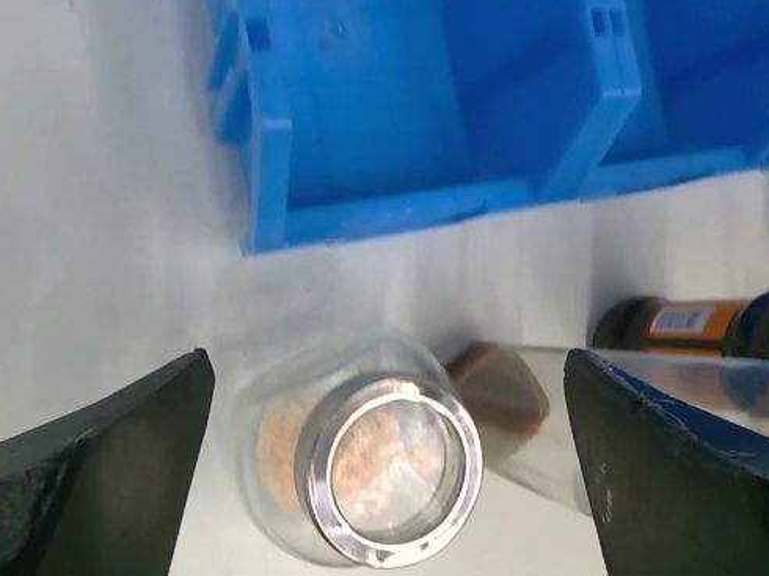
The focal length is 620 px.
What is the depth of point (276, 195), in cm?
22.8
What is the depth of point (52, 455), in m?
0.085
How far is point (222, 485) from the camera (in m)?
0.295
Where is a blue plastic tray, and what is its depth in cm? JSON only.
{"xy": [427, 66], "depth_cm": 34.3}
